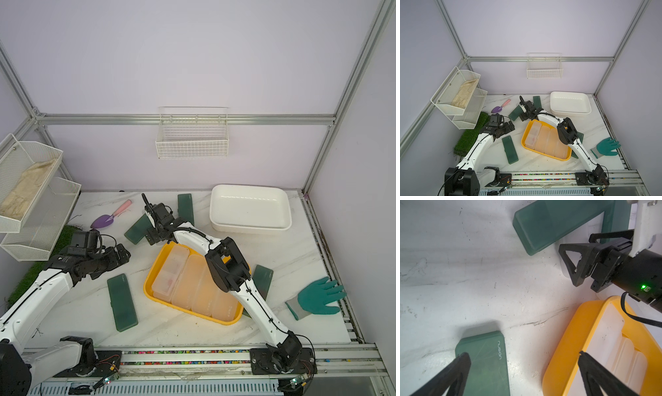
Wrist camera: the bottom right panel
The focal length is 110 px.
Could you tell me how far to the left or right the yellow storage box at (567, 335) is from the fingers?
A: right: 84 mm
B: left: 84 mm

A

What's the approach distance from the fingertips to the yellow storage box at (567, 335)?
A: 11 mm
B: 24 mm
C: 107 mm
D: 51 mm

C

